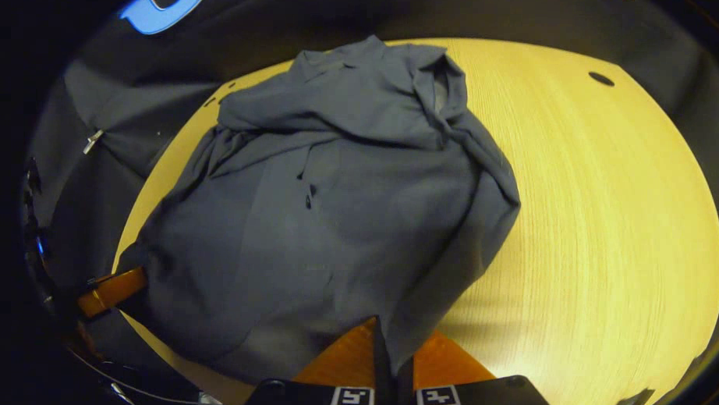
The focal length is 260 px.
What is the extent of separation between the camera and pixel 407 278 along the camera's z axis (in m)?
0.18

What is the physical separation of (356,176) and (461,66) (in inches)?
11.60

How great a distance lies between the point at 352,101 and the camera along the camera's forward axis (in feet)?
0.88

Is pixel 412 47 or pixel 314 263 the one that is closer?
pixel 314 263

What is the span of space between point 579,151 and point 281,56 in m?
0.69

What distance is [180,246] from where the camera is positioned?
28.3 centimetres

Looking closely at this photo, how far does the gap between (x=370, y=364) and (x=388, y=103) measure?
0.904 ft

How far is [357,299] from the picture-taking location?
18.1 cm

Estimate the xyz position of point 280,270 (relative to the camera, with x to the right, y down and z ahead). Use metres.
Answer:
(-0.075, 0.071, 0.218)

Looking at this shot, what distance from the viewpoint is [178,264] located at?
26.4 centimetres

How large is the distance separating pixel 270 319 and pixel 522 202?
0.25 meters

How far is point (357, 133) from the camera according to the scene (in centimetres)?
26.0

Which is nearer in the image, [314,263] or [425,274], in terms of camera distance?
[425,274]

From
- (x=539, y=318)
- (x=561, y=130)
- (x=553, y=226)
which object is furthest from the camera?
(x=561, y=130)

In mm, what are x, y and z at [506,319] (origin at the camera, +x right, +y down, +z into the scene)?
(105, 97, 140)

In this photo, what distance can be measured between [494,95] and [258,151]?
1.115 feet

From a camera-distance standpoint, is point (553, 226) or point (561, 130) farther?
point (561, 130)

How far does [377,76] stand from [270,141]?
17.7 centimetres

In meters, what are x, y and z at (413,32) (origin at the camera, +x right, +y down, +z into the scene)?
(0.102, -0.420, 0.413)

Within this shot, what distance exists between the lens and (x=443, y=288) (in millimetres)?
164

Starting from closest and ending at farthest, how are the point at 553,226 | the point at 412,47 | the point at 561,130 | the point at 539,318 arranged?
the point at 539,318, the point at 553,226, the point at 561,130, the point at 412,47

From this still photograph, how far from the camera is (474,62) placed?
335mm

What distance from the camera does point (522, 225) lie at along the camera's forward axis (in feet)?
0.58
